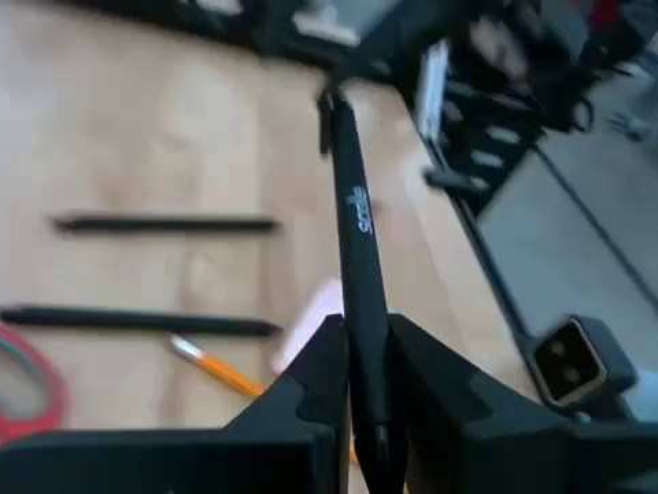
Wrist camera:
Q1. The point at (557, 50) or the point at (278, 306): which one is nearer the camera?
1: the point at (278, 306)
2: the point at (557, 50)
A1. 2

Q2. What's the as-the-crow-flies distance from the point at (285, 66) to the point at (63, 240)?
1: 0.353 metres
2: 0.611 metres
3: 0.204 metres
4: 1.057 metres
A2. 1

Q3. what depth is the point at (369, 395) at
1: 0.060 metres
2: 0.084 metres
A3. 2

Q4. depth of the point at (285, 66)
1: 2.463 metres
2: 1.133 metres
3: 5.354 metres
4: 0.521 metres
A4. 4

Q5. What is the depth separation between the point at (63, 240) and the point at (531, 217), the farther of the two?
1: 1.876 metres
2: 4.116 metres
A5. 1

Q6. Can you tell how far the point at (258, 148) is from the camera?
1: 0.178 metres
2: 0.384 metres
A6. 2

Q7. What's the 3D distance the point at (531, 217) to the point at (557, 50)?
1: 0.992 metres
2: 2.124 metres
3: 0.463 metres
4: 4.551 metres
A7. 2

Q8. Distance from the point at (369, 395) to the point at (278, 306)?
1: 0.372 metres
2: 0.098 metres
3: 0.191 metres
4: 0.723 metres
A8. 3

